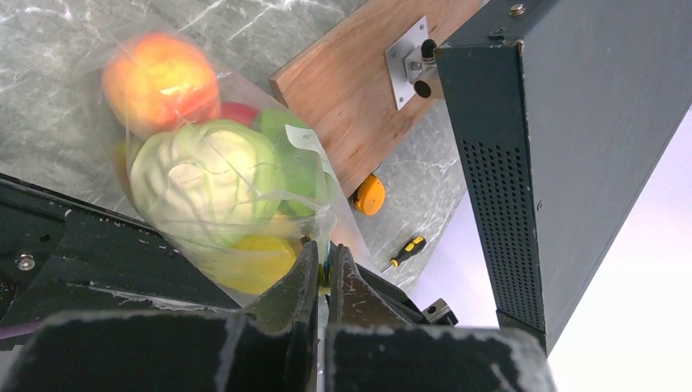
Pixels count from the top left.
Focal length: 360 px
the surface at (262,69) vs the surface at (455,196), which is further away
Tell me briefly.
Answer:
The surface at (455,196).
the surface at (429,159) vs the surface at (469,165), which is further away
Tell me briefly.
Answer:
The surface at (429,159).
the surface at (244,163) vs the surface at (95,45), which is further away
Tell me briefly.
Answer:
The surface at (95,45).
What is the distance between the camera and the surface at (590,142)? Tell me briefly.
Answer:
Estimated at 0.232 m.
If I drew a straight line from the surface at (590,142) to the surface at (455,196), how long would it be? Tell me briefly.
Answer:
approx 0.691 m
